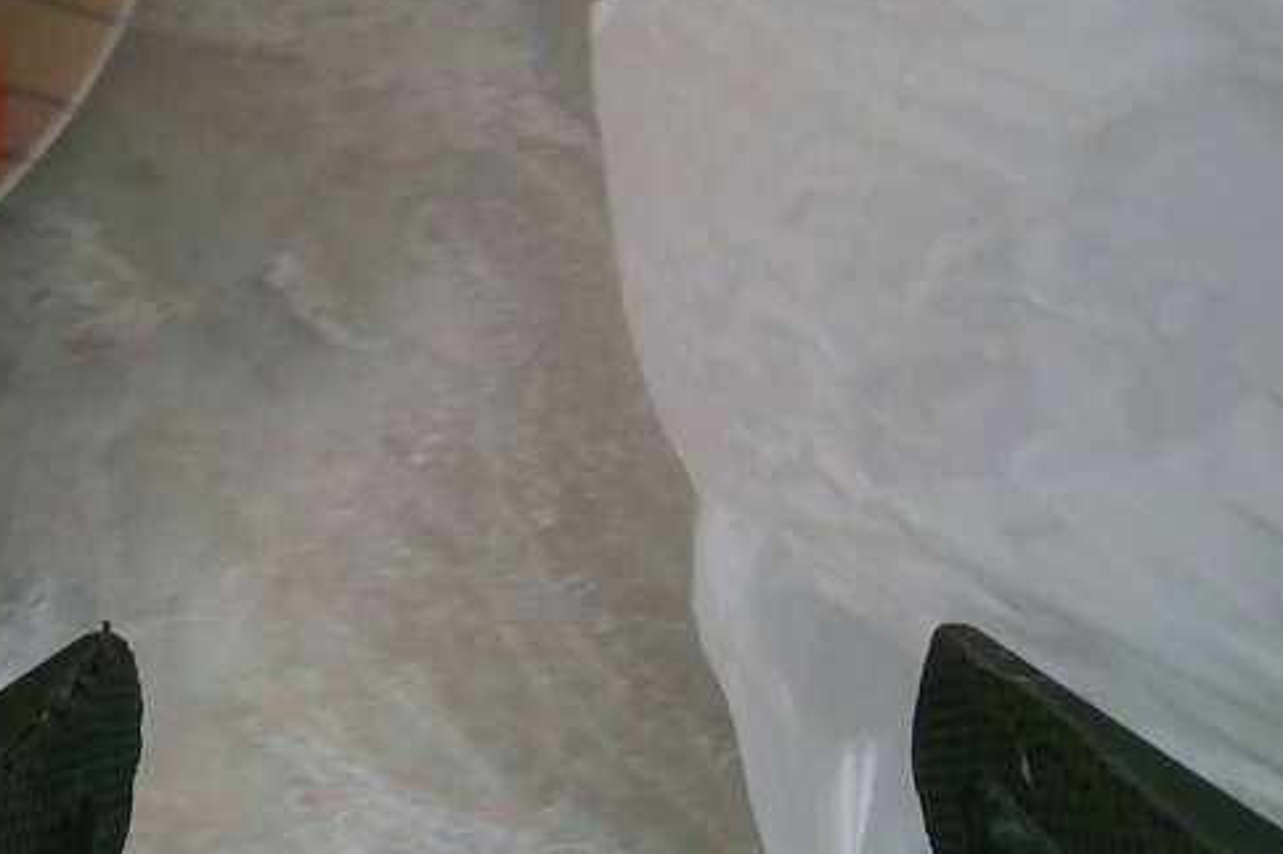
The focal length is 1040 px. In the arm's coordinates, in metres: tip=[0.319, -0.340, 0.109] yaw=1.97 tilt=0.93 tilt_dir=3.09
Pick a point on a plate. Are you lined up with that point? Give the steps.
Plate: pixel (72, 27)
Spot straight below the gripper: (237, 686)
Gap right in the image ≈ -0.042 m
Gap up in the image ≈ 0.110 m
Image right, in the arm's axes = (cos(yaw), sin(yaw)) = (cos(1.97), sin(1.97)) = (-0.389, 0.921)
Image up, in the arm's axes = (-sin(yaw), cos(yaw)) = (-0.921, -0.389)
Move = gap right × image right + gap up × image up = -0.042 × (-0.389, 0.921) + 0.110 × (-0.921, -0.389) = (-0.085, -0.081) m
New position = tip + move = (0.319, -0.340) + (-0.085, -0.081) = (0.234, -0.421) m
Distance to move = √((-0.085)² + (-0.081)²) = 0.117 m
Lined up (within 0.02 m)? 0.117 ≥ 0.02, so no
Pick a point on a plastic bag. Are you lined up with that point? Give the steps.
Plastic bag: pixel (995, 216)
Spot straight below the gripper: (237, 686)
Gap right in the image ≈ 0.169 m
Gap up in the image ≈ 0.109 m
Image right, in the arm's axes = (cos(yaw), sin(yaw)) = (cos(1.97), sin(1.97)) = (-0.389, 0.921)
Image up, in the arm's axes = (-sin(yaw), cos(yaw)) = (-0.921, -0.389)
Move = gap right × image right + gap up × image up = 0.169 × (-0.389, 0.921) + 0.109 × (-0.921, -0.389) = (-0.166, 0.113) m
New position = tip + move = (0.319, -0.340) + (-0.166, 0.113) = (0.153, -0.227) m
Distance to move = √((-0.166)² + 0.113²) = 0.201 m
Lined up (within 0.02 m)? 0.201 ≥ 0.02, so no
